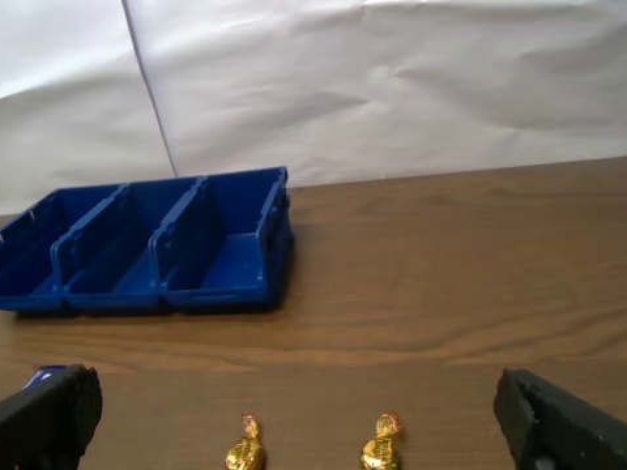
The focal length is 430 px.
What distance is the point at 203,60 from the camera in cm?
53.7

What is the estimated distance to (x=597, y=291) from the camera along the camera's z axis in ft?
1.18

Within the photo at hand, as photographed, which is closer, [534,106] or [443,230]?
[443,230]

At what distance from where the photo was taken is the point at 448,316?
35.6cm

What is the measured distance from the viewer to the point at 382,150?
0.58m

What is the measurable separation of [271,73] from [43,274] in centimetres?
35.9

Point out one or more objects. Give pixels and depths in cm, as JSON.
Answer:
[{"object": "blue three-compartment tray", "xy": [135, 242], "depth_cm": 49.4}]

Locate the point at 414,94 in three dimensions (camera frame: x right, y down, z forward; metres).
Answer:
(0.128, -0.177, 0.544)

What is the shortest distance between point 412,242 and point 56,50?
1.683 feet

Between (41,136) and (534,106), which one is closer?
(534,106)

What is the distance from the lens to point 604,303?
34.6cm

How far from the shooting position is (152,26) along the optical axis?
0.52 meters

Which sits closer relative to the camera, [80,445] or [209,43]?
[80,445]

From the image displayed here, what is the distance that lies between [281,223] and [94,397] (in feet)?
1.13

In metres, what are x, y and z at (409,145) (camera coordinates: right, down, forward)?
(0.129, -0.120, 0.579)

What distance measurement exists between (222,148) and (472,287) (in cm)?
37.9

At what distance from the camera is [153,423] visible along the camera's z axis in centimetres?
29.7

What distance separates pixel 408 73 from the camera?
0.53 meters
